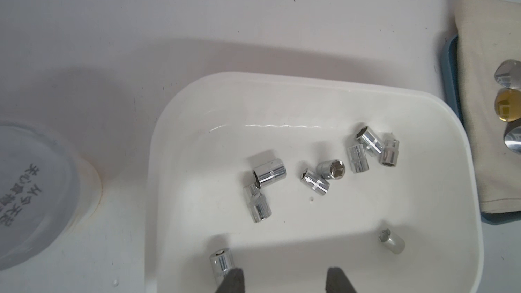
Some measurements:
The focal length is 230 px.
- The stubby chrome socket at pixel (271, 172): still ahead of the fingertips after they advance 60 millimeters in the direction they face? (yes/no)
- yes
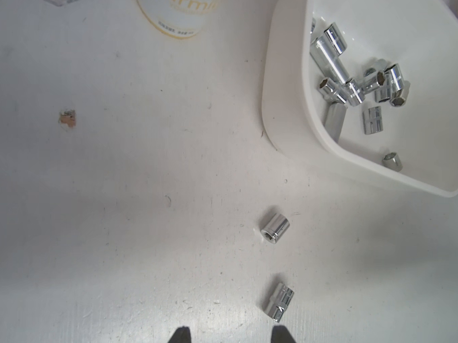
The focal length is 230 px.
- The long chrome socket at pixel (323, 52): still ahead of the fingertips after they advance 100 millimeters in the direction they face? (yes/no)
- yes
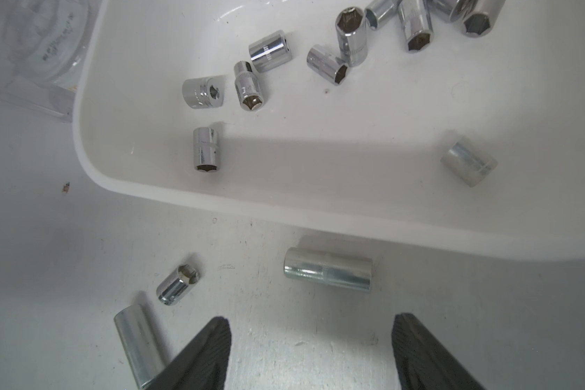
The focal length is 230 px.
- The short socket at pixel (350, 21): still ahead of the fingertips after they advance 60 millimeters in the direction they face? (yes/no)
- yes
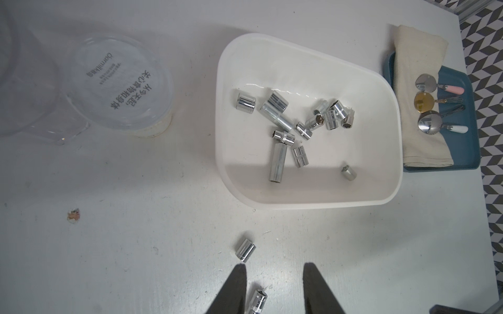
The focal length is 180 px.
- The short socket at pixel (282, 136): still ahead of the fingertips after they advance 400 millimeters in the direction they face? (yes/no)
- no
